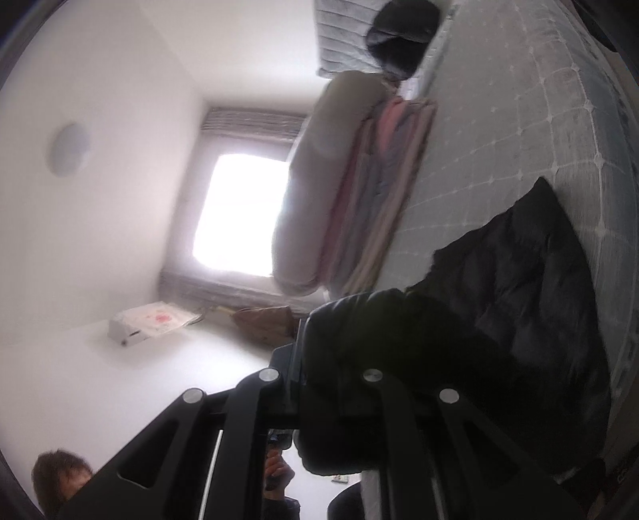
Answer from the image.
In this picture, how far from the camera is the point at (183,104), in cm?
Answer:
218.4 cm
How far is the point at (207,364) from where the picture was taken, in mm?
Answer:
1881 mm
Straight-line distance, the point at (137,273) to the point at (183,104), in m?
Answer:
2.122 m
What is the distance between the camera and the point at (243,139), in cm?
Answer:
284.3 cm
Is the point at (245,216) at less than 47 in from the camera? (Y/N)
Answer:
N
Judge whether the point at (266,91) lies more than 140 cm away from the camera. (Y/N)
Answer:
Y
